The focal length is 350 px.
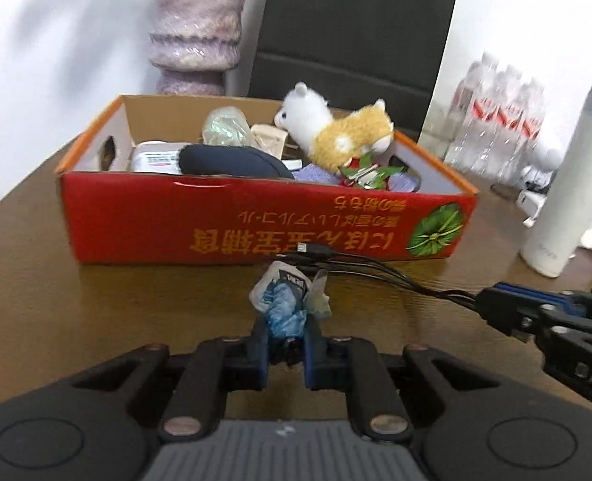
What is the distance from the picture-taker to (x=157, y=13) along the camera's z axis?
365mm

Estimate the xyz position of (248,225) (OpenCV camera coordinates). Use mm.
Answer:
(-30, -10, 227)

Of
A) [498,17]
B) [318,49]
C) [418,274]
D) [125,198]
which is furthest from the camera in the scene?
[498,17]

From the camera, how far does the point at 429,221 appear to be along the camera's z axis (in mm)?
271

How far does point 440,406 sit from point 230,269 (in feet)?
0.65

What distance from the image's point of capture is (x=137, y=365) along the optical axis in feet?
0.27

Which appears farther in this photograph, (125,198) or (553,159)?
(553,159)

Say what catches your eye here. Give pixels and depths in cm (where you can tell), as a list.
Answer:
- cable (368, 270)
- red cardboard box (264, 223): 22.9 cm
- crumpled blue-and-white wrapper (288, 303): 14.3 cm
- plush alpaca (335, 128): 37.5 cm

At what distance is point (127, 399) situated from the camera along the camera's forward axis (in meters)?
0.06

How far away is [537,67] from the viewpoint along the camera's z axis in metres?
0.51

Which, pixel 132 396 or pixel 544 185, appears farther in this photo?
pixel 544 185

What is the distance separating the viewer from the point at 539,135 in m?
0.56

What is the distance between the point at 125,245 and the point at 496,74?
24.88 inches

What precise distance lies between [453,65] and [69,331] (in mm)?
648

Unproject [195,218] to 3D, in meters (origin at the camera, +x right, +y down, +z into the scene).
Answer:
(-0.062, -0.013, 0.213)

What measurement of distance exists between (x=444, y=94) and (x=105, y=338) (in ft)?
2.03

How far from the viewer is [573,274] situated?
0.35 m

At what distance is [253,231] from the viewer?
0.757ft
